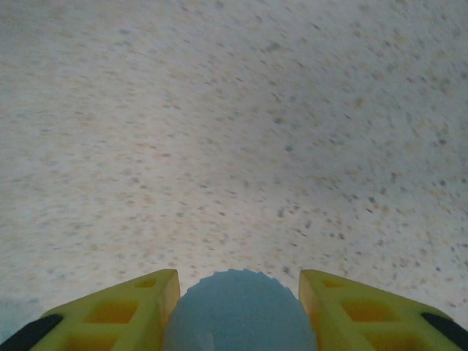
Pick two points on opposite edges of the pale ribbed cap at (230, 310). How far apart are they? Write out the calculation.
True span ~ 3.5 cm
Edges: (175, 310), (303, 310)
Span in the image = 303 - 175 = 128 px
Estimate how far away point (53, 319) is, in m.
0.062
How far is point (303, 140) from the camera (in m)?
0.160
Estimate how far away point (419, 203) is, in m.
0.141
